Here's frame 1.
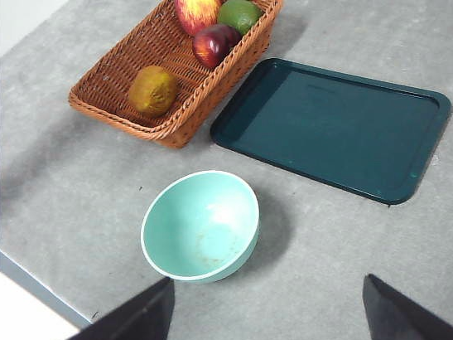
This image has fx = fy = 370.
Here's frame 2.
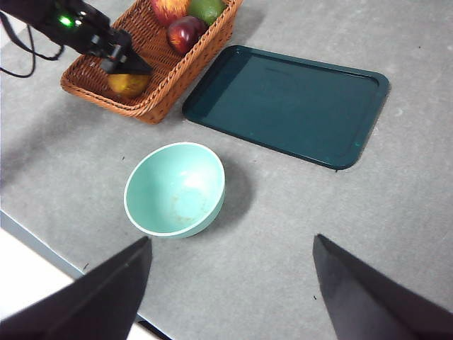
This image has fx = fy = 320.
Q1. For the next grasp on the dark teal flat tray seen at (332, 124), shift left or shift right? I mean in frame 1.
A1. Right.

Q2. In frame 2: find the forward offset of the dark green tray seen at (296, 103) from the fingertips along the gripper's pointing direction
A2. About 349 millimeters.

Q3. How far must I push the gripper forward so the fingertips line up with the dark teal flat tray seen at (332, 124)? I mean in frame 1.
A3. About 354 millimeters.

